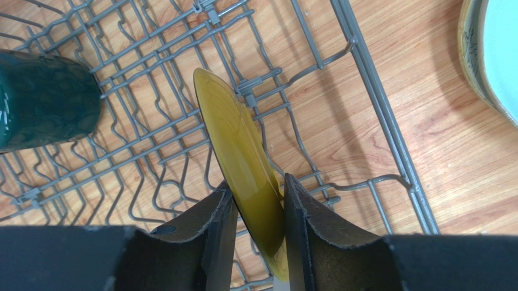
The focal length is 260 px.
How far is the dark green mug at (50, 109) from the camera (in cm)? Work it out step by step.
Actual span ≈ 8.2 cm
Endpoints: (50, 55), (50, 143)
Span in the image = 143 - 55 = 88 px
Depth = focal length × actual span / span in the image = 260 × 8.2 / 88 = 24.2 cm
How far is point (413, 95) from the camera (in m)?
0.228
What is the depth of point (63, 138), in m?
0.256
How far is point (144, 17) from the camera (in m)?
0.258
